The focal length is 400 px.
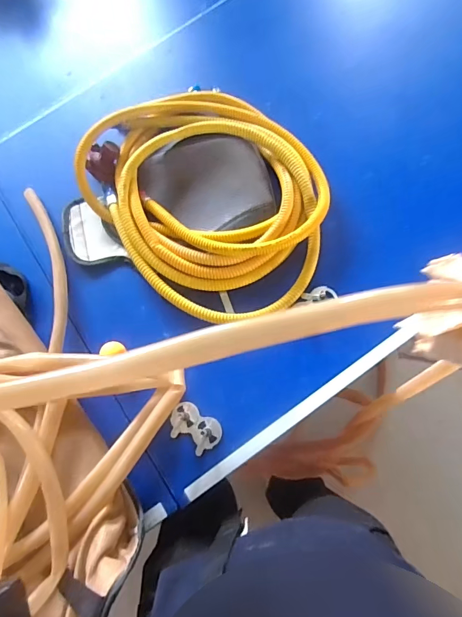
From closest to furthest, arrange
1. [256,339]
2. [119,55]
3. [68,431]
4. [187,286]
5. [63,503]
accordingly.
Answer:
[256,339], [63,503], [68,431], [187,286], [119,55]

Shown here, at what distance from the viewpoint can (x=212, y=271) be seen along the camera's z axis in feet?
2.085

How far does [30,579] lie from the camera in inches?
20.55

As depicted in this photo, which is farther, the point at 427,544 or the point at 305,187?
the point at 427,544

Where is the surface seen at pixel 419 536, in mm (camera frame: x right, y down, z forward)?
(614, 742, 1312)

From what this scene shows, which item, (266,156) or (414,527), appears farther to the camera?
(414,527)

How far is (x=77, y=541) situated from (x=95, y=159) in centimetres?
56.8

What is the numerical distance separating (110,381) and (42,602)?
13.81 inches

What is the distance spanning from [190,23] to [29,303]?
2.199 ft

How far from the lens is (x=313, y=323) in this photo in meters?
0.299

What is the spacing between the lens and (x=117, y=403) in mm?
622

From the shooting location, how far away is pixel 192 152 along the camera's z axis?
0.665 m

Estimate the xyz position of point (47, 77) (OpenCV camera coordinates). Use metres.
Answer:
(-0.378, -0.475, 0.832)

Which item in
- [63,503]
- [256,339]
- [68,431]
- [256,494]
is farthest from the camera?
[256,494]

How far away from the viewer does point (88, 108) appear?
2.618 feet

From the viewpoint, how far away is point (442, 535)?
4.166 ft

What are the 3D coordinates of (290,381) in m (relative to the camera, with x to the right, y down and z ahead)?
(0.090, 0.110, 0.609)

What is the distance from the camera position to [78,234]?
70.3 centimetres

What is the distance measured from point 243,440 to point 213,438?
1.73 inches

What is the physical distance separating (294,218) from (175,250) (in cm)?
19.5

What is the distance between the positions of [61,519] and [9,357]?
0.822 feet

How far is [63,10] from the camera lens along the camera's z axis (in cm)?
91.7
